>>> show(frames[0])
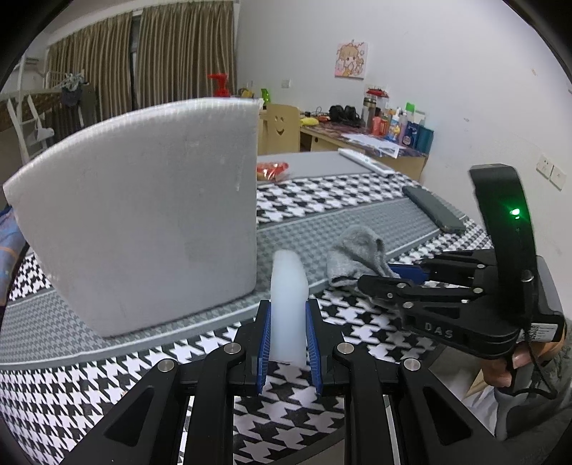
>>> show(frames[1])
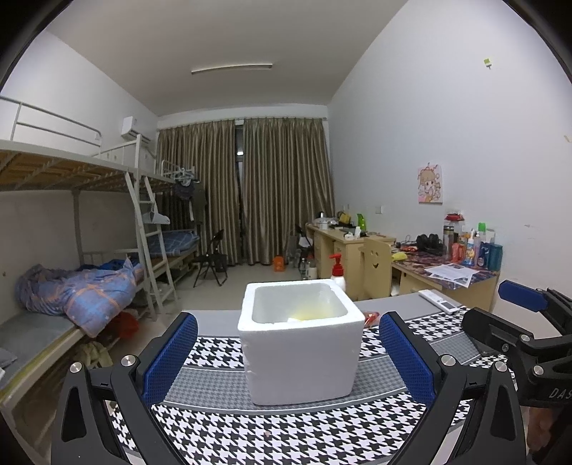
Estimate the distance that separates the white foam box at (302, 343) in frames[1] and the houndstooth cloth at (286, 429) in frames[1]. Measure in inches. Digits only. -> 5.8
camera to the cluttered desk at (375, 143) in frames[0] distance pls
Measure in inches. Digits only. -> 32.8
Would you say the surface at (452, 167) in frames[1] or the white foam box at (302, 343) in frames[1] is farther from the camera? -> surface at (452, 167) in frames[1]
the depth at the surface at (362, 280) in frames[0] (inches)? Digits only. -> 7.2
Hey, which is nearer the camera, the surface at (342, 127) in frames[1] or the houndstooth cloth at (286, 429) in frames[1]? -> houndstooth cloth at (286, 429) in frames[1]
